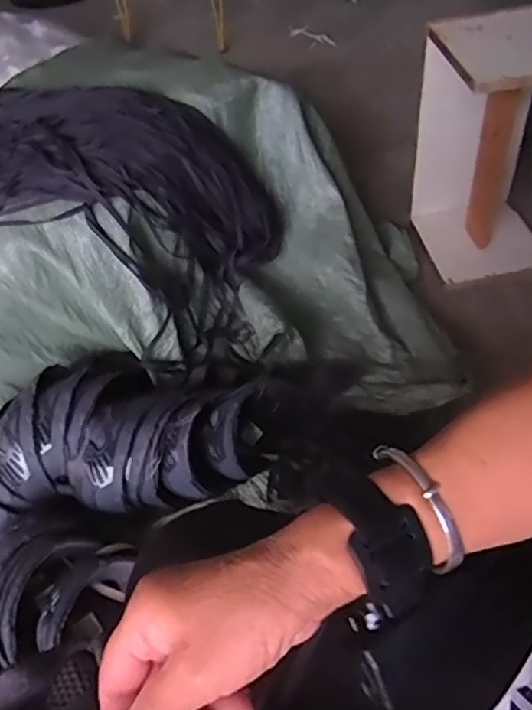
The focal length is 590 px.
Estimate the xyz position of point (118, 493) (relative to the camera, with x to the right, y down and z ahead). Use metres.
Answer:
(-0.188, 0.174, 0.782)

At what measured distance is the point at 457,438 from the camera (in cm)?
30.0

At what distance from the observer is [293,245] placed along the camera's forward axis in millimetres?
1070

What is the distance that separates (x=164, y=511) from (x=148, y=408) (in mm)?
135

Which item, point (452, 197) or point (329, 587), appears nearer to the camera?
point (329, 587)

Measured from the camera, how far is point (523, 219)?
4.008ft

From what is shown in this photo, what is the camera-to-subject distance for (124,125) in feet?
2.759

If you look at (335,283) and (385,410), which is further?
(335,283)

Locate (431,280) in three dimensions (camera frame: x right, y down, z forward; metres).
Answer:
(0.319, -0.145, 1.126)

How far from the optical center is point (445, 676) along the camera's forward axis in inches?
13.74

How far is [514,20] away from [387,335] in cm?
54.2

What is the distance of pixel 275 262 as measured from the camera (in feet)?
3.563

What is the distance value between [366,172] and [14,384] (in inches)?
51.27

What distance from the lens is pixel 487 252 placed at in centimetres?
116.8

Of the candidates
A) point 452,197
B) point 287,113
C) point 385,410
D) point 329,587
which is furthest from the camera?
point 452,197

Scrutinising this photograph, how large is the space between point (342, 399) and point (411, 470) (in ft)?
2.030

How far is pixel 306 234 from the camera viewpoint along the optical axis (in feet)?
3.467

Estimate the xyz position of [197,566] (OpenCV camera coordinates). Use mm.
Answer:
(-32, 99, 294)

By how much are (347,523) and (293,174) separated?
86.0 centimetres

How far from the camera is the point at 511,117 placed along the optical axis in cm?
93.8

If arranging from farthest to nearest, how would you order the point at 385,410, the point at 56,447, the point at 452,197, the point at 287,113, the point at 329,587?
1. the point at 452,197
2. the point at 287,113
3. the point at 385,410
4. the point at 56,447
5. the point at 329,587

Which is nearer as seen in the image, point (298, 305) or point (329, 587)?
point (329, 587)

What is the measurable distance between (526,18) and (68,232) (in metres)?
0.781
